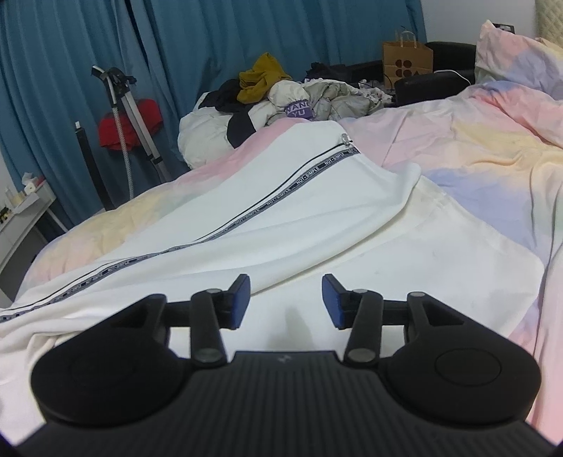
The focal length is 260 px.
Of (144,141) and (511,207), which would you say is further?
(144,141)

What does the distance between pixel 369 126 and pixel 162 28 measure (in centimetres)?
137.6

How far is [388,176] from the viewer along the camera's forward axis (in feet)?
1.32

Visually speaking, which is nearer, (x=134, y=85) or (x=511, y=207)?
(x=511, y=207)

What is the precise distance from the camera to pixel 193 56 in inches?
48.09

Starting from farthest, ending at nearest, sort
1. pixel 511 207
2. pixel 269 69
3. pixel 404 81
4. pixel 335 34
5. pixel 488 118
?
1. pixel 335 34
2. pixel 269 69
3. pixel 404 81
4. pixel 488 118
5. pixel 511 207

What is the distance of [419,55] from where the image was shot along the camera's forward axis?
3.738 ft

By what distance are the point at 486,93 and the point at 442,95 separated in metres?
0.31

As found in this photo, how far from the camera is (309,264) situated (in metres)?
0.31

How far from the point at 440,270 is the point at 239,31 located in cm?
154.7

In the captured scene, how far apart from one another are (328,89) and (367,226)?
90.9 cm

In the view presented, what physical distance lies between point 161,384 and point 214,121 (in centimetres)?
122.0

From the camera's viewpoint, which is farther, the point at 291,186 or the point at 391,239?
the point at 291,186

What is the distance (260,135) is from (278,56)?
1081mm

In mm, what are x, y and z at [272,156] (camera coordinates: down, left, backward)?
(-121, 27, -484)

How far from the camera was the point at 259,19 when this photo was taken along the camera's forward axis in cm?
118.2

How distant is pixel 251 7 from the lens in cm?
112.7

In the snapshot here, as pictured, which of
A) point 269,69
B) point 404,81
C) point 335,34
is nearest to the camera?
point 404,81

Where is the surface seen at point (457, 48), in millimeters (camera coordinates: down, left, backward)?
(-1001, -990, -1026)

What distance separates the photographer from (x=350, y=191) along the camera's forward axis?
39.4 centimetres

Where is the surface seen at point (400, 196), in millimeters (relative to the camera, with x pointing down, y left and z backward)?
(-35, -163, -352)

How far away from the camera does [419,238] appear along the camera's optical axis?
0.996ft

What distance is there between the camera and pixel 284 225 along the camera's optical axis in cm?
34.6
